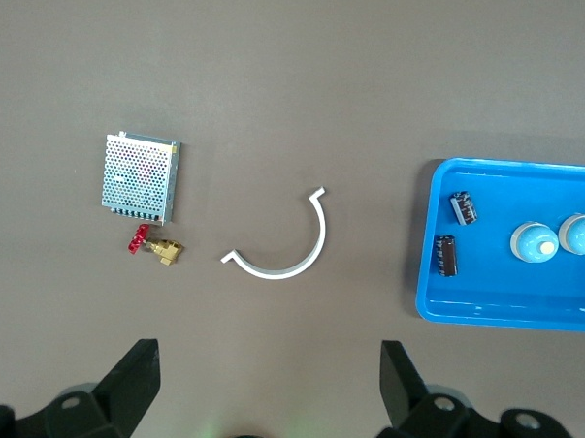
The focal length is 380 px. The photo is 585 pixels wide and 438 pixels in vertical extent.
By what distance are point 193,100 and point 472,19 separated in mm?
433

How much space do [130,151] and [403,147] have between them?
0.414 metres

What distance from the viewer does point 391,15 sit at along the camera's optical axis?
1.800 ft

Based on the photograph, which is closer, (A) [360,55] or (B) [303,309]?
(A) [360,55]

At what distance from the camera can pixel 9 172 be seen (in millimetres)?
605

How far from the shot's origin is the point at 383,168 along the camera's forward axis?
0.589 meters

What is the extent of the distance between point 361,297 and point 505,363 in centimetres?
28.3

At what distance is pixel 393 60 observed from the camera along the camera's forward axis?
56.0cm

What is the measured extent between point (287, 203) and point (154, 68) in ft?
0.950

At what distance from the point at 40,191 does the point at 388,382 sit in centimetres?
65.8

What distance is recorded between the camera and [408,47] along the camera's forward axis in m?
0.556

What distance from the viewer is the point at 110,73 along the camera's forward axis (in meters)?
0.573

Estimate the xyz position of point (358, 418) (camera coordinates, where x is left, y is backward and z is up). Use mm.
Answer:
(-119, -671, -359)

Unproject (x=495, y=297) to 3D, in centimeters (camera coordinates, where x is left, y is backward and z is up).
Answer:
(-33.9, -62.3, -13.0)

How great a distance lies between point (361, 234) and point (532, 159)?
0.946ft

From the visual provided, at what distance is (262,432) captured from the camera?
68.1 cm

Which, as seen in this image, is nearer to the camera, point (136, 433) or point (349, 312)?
point (349, 312)

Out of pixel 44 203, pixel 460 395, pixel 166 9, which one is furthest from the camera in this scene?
pixel 460 395

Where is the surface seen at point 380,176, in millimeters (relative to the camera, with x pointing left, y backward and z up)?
(-139, -592, 66)

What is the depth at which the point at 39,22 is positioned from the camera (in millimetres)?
562

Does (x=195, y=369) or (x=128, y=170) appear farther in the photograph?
(x=195, y=369)

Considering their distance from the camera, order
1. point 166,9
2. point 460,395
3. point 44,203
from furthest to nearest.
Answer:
point 460,395, point 44,203, point 166,9

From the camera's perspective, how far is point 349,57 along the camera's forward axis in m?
0.561
